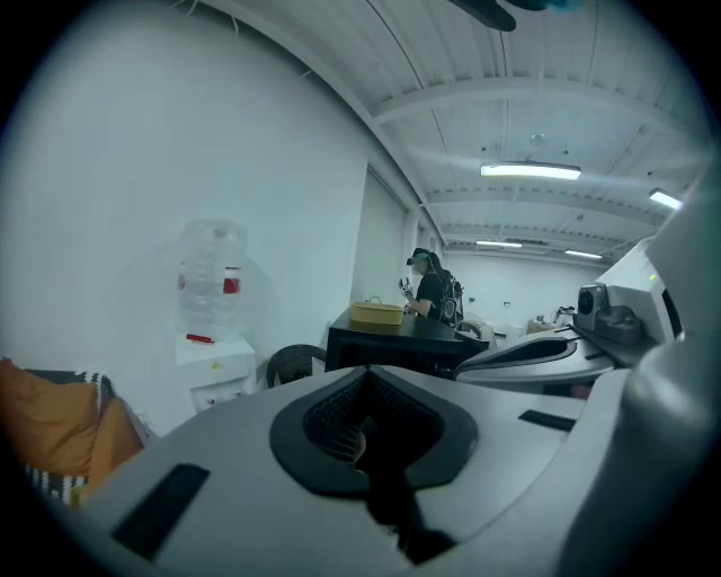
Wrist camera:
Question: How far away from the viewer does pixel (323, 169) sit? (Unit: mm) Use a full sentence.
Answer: In camera coordinates, pixel (323, 169) has a depth of 1088 mm.

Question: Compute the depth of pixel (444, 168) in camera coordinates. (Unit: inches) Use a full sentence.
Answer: From the viewpoint of this photo, pixel (444, 168) is 76.2 in away.

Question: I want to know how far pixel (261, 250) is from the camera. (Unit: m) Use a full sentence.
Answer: The estimated depth of pixel (261, 250) from the camera is 0.838 m.

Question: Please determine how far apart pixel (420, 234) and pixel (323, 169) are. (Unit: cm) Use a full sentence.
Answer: Taking depth into account, pixel (420, 234) and pixel (323, 169) are 299.6 cm apart.

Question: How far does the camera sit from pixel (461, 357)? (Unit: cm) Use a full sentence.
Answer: Pixel (461, 357) has a depth from the camera of 37.7 cm.

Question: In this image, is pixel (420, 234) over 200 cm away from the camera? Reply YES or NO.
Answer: YES

